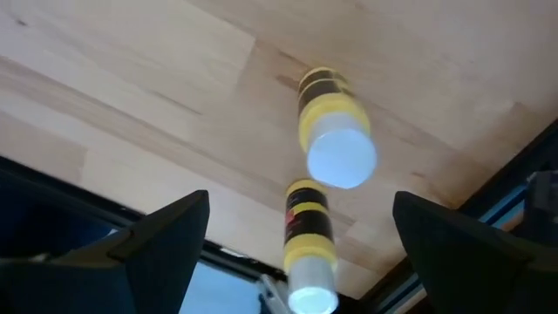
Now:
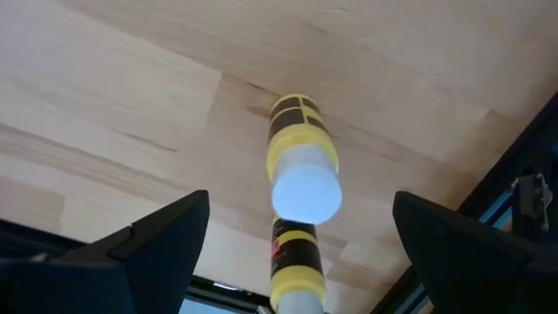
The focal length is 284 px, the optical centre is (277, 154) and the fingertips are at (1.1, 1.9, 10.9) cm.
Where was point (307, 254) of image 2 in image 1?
[321, 224]
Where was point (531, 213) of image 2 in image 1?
[544, 206]
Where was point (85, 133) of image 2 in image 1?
[110, 86]
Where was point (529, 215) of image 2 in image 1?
[542, 209]
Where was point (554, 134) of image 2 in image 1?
out of view
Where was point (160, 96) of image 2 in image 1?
[191, 56]
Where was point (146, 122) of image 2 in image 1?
[173, 81]
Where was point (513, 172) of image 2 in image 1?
[532, 166]
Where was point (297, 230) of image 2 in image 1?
[313, 202]
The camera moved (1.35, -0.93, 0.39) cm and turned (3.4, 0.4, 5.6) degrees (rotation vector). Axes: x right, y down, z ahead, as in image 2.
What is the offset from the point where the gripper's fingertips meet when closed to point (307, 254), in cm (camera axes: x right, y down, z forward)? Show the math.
Same point in image 1: (321, 224)
Lens distortion: small
Corrected for the turn = (321, 224) rotated by (-3.4, -0.4, -5.6) degrees = (327, 237)
Shift in x = 327 - 307 = 20 px
Pixels from centre = 327 - 277 = 50 px
Depth = (focal length * move right - pixels from centre * move ahead) / shift = (284 * 1.35 - 50 * 0.39) / 20 = (383.4 - 19.5) / 20 = 363.9 / 20 = 18.2 cm
Right of the camera = (x - centre x) * depth / focal length = (307 - 277) * 18.2 / 284 = 1.9 cm
Down from the camera = (y - centre y) * depth / focal length = (254 - 154) * 18.2 / 284 = 6.4 cm
Offset = (right, down, depth) - fingertips = (1.9, 6.4, 18.2) - (1.1, 1.9, 10.9) = (0.8, 4.5, 7.3) cm
Would closing now pinch that exact spot? no
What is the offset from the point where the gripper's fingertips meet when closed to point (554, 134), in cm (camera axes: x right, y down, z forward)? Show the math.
Same point in image 1: out of view, so can't triangulate
Depth by eye ~ 17.9 cm
Right of the camera = (x - centre x) * depth / focal length = (554 - 277) * 17.9 / 284 = 17.5 cm
Down from the camera = (y - centre y) * depth / focal length = (134 - 154) * 17.9 / 284 = -1.3 cm
Offset = (right, down, depth) - fingertips = (17.5, -1.3, 17.9) - (1.1, 1.9, 10.9) = (16.4, -3.2, 7.0) cm
Would closing now pinch that exact spot? no
